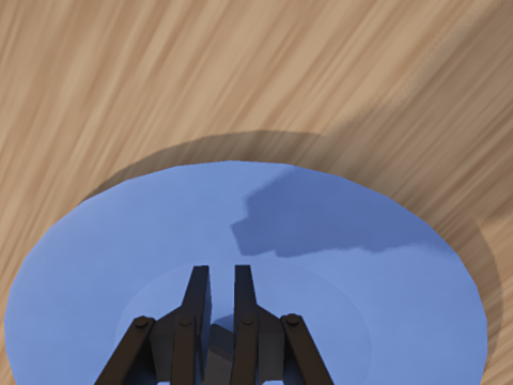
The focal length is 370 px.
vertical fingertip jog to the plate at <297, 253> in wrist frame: up 0.2 centimeters
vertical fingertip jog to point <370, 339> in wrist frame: down 5.6 centimeters
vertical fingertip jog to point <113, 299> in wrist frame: down 2.9 centimeters
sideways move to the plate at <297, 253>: right 3.6 centimeters
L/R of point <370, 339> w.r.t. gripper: right
